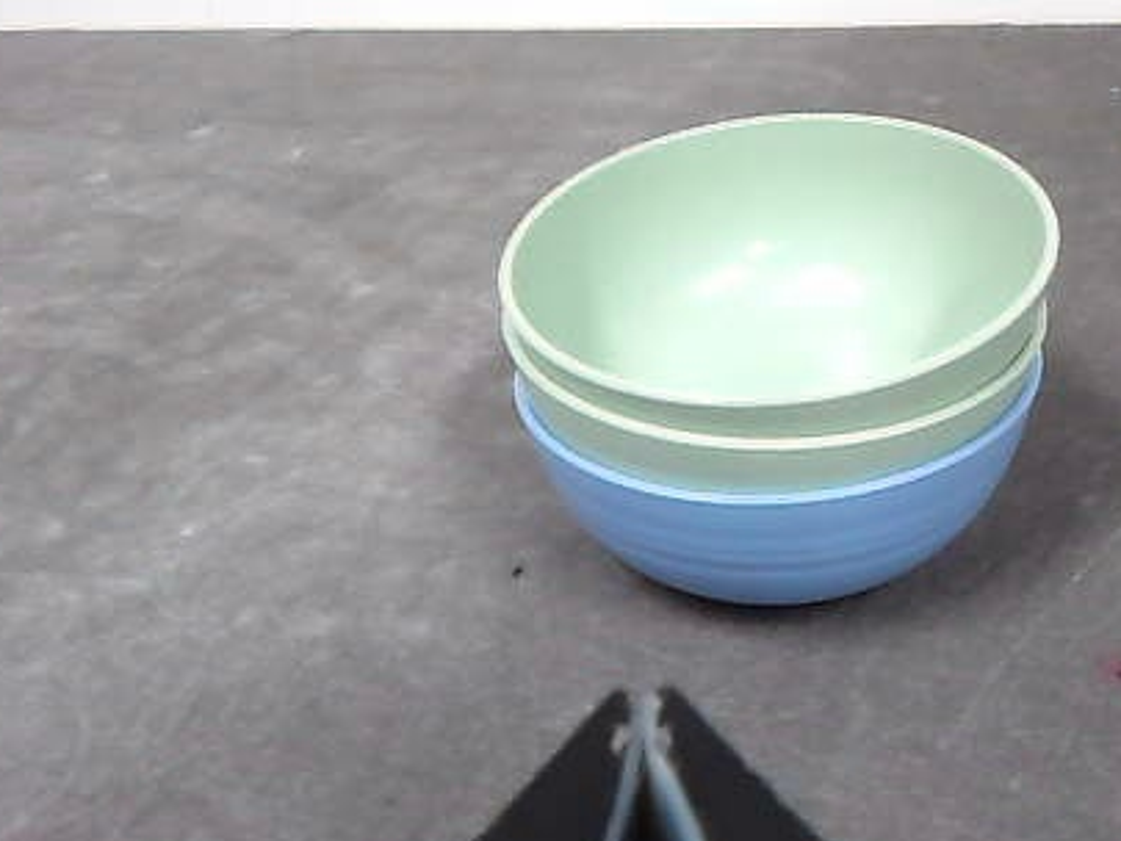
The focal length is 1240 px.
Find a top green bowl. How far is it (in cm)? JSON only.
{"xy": [773, 275], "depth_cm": 36.2}
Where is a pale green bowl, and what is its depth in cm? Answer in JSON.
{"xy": [657, 455], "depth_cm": 27.3}
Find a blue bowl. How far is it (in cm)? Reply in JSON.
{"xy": [804, 546], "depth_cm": 28.3}
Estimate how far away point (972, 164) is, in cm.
31.6
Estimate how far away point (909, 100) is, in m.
0.623
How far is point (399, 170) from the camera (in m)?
0.623
